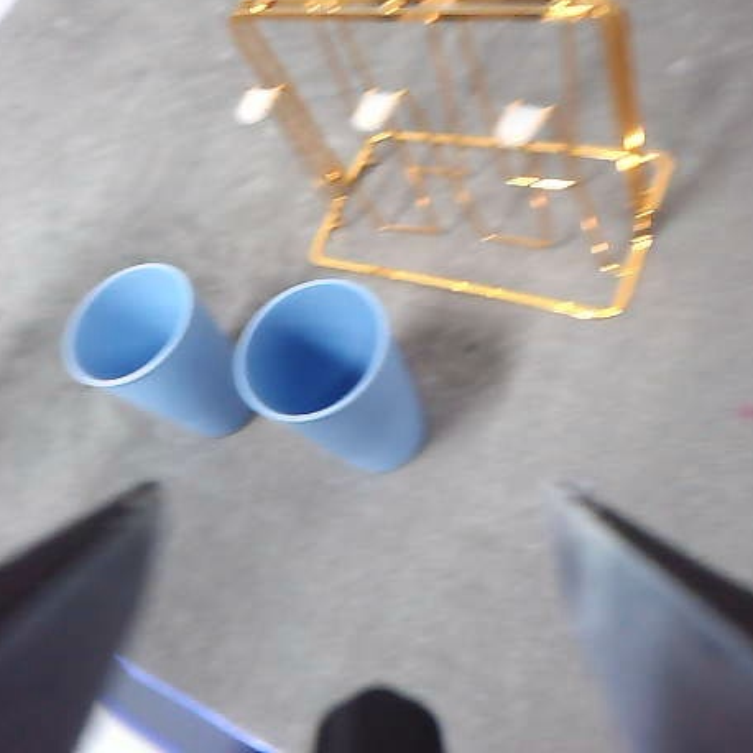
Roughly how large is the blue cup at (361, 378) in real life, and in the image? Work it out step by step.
Real size ≈ 10.9 cm
Edges: (254, 318), (421, 411)
Size in pixels = √((421 − 254)² + (411 − 318)²) = 191 px
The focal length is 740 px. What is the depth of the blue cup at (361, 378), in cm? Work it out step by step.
Depth = focal length × real size ÷ size in pixels = 740 × 10.9 ÷ 191 = 42.2 cm
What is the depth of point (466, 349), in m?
0.47
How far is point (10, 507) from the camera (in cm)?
53.6
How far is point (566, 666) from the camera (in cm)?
36.3
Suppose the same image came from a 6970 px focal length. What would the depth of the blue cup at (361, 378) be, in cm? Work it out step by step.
Depth = focal length × real size ÷ size in pixels = 6970 × 10.9 ÷ 191 = 397.8 cm
